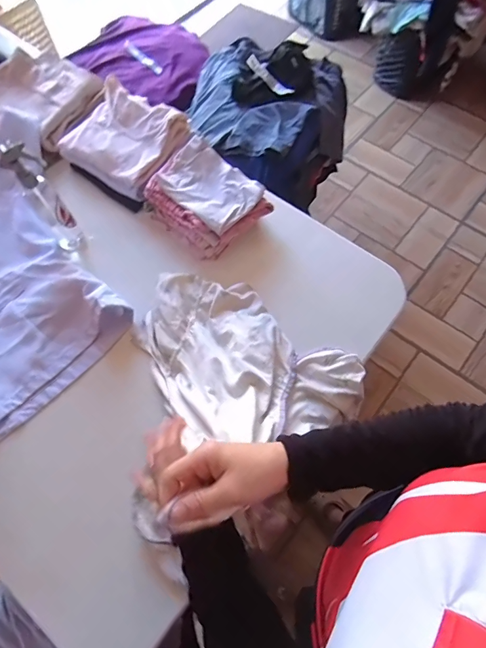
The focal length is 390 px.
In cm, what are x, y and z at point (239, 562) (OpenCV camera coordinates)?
(-0.4, 24.6, 39.1)

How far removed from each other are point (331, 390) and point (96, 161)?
0.605m

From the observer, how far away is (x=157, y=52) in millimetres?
1300

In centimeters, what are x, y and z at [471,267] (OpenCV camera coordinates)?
(92.0, -22.4, 153.1)

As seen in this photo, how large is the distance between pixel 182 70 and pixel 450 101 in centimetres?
134.3

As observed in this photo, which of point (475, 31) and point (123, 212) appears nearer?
point (123, 212)

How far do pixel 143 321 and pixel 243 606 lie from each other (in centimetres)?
43.6

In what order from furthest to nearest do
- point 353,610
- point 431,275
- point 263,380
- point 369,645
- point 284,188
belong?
point 431,275
point 284,188
point 263,380
point 353,610
point 369,645

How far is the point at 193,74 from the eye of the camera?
1.306 m

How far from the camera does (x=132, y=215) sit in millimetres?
763

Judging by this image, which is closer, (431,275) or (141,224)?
(141,224)

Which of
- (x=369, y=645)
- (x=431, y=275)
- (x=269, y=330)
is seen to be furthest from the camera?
(x=431, y=275)

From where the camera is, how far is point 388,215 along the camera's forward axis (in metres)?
1.611

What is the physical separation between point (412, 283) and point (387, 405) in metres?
0.552

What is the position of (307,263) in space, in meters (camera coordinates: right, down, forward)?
(0.121, -0.110, 0.717)

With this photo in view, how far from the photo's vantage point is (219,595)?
0.367 metres

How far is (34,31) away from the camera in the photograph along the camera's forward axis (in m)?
1.447

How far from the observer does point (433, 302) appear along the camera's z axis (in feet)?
4.824

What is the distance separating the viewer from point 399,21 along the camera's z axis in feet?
5.317

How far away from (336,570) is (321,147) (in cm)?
98.9

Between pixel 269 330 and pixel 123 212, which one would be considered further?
pixel 123 212

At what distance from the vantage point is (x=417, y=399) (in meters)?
1.319

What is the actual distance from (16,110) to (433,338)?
1378mm
